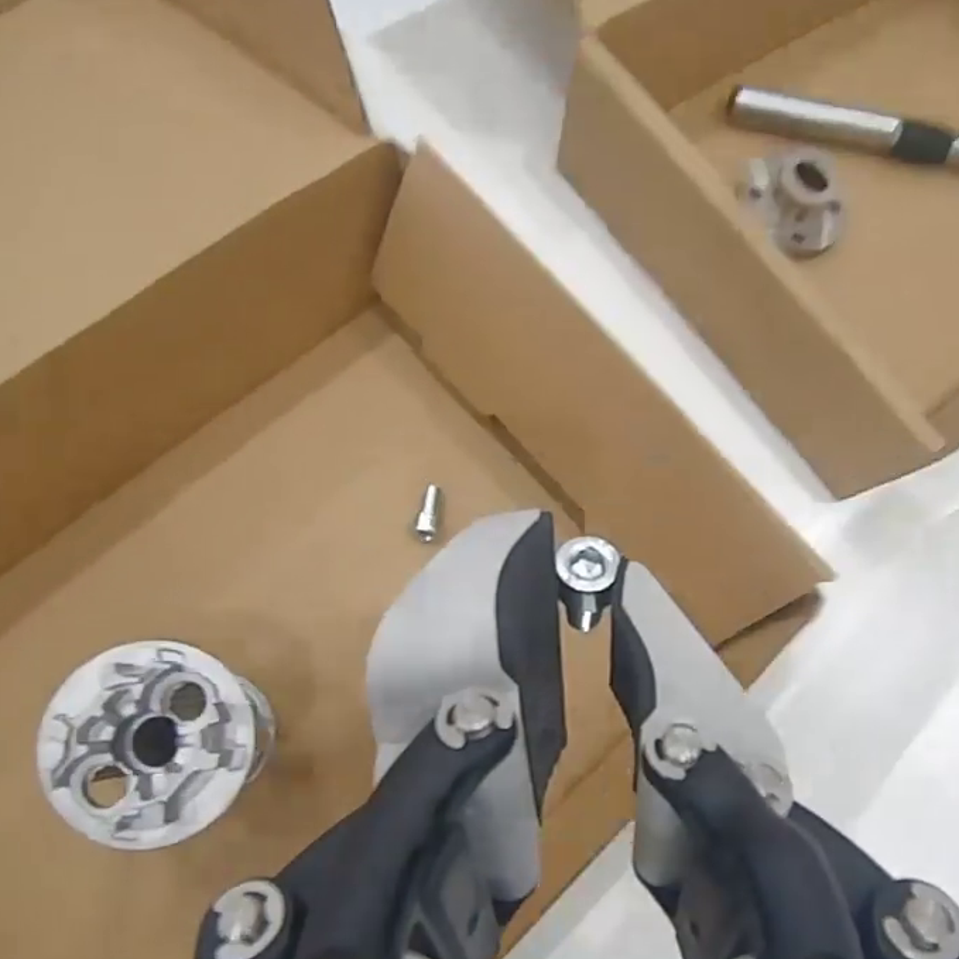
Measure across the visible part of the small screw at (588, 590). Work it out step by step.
True size ≈ 1.9 cm
Edge pixels: (588, 535), (588, 632)
Size in the image = 632 - 535 = 97 px
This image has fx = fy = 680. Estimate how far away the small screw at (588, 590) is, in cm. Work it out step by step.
Distance = focal length * true size / size in the image = 680 * 1.9 / 97 = 13.3 cm
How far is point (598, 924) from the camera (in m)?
0.268
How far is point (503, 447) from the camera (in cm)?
29.1
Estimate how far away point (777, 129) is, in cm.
33.8
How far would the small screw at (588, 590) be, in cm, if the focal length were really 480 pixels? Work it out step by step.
Distance = focal length * true size / size in the image = 480 * 1.9 / 97 = 9.4 cm
